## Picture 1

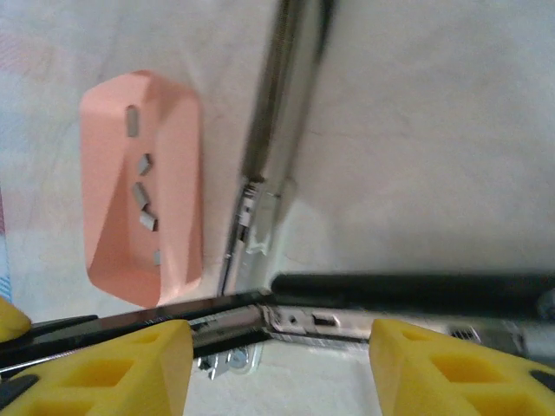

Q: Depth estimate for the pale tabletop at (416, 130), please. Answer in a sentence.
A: The pale tabletop at (416, 130) sits about 7 in away.
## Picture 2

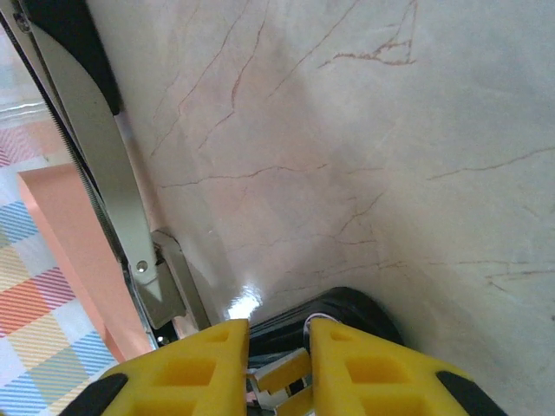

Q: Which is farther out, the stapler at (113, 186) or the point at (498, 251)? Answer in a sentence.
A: It would be the stapler at (113, 186).
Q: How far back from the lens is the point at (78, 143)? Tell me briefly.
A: 6 in, roughly.
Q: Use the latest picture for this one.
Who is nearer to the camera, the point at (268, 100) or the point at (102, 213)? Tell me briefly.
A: Should be the point at (268, 100).
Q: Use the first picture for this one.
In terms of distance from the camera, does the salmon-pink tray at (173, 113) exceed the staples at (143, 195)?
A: no
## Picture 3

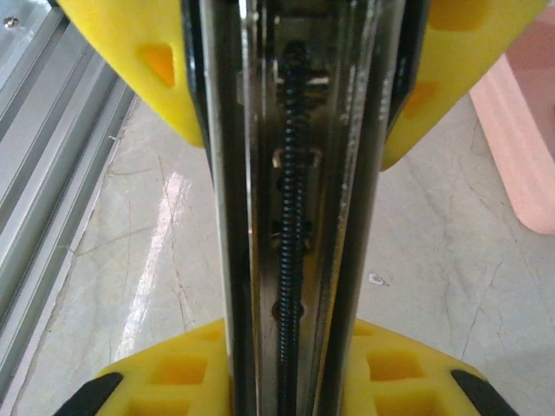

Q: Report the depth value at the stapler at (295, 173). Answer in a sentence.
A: The depth is 2 in.
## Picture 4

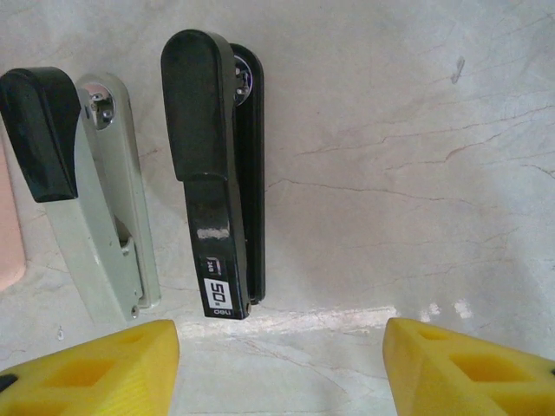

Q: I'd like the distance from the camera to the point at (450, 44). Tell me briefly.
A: Maybe 7 in.
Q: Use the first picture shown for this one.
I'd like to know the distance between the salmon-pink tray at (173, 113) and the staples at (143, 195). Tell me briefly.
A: approx 4 in
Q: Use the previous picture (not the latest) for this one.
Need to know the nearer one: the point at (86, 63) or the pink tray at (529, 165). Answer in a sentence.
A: The nearer one is the pink tray at (529, 165).
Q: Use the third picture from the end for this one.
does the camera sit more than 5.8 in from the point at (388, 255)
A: no
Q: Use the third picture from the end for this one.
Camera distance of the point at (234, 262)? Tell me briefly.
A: About 6 in from the camera.
